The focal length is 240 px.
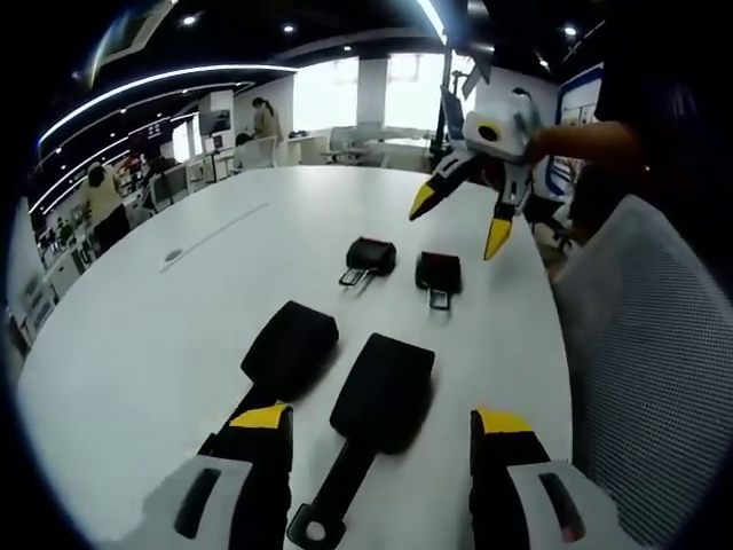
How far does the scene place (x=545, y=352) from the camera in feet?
0.64

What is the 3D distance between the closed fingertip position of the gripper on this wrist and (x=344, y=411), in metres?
0.04

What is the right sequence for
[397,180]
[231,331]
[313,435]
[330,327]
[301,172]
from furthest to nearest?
1. [301,172]
2. [397,180]
3. [231,331]
4. [330,327]
5. [313,435]

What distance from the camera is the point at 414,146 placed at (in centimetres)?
152.1

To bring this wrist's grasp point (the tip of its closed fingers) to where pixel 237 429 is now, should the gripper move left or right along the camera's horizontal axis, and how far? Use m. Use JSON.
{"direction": "left", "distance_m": 0.061}

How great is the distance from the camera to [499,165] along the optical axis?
0.25 metres

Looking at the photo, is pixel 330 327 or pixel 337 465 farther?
pixel 330 327

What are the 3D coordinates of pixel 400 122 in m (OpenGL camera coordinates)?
(0.348, 2.495, -2.947)

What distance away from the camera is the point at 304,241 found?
34.8 cm

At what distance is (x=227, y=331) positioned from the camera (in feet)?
0.70

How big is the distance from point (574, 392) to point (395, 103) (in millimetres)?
3900

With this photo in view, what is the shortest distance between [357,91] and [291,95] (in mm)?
1329

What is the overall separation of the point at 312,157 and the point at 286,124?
1722 millimetres

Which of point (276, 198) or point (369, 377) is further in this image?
point (276, 198)

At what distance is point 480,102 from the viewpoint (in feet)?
0.64

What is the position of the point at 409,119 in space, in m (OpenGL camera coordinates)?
(0.479, 2.507, -2.892)

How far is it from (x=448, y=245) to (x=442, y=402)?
0.24 meters

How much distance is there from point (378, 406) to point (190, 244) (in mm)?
456

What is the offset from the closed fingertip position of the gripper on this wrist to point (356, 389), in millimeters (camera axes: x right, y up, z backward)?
(-16, -4, -31)

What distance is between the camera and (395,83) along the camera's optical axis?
262.2cm

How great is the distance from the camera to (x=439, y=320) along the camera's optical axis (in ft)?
0.76

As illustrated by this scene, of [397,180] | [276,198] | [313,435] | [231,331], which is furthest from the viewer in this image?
[397,180]

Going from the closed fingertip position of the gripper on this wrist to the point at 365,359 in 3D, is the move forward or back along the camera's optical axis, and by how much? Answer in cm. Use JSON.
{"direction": "forward", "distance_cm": 4.7}

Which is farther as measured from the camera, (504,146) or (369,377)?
(504,146)

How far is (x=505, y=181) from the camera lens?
0.777ft

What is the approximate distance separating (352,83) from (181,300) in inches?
163.85

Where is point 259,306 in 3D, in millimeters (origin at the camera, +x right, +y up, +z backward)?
(-127, -17, -242)
